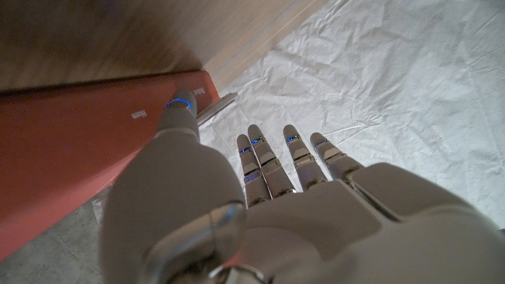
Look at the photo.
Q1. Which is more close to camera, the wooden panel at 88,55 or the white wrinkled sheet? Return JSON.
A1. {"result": "wooden panel"}

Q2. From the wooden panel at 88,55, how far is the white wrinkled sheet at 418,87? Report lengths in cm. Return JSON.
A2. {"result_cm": 64.2}

